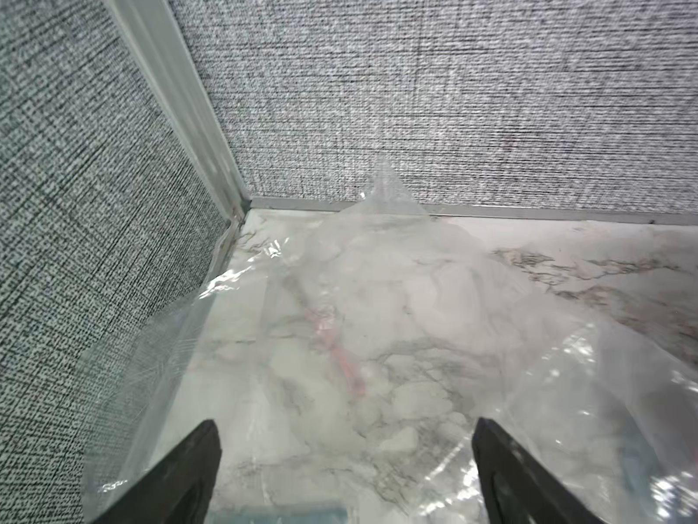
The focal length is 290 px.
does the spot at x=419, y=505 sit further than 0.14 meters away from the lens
yes

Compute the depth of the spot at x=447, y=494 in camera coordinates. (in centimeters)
25.2 centimeters

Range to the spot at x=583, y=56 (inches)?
12.3 inches

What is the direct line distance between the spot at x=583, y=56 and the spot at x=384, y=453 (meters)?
0.424 meters

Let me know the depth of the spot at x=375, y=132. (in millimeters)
393 millimeters

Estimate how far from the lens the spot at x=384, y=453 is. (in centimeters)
27.0 centimeters

